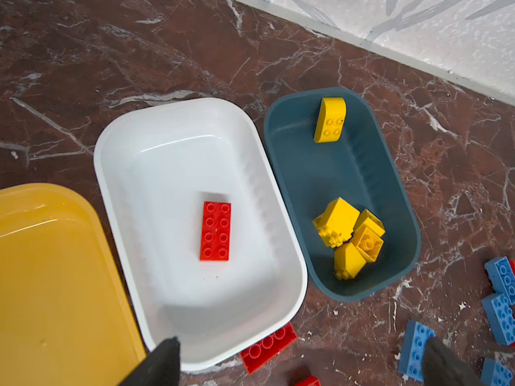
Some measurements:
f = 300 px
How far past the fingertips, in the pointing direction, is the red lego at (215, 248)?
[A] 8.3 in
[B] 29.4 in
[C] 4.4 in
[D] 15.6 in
[A] 8.3 in

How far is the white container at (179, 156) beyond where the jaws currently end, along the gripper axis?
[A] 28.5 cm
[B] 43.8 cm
[A] 28.5 cm

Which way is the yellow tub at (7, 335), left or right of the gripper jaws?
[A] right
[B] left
[B] left

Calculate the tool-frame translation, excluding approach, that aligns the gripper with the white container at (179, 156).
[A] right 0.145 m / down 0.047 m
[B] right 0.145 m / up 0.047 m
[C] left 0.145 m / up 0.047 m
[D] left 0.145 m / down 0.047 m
[D] left 0.145 m / down 0.047 m

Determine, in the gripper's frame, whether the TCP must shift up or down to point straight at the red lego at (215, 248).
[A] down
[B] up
[A] down

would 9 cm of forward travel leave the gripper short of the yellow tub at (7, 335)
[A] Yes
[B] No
[A] Yes

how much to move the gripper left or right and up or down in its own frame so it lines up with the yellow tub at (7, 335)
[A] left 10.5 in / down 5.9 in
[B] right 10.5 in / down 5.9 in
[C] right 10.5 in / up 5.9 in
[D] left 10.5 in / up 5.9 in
[A] left 10.5 in / down 5.9 in

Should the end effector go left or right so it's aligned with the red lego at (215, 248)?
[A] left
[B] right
[A] left

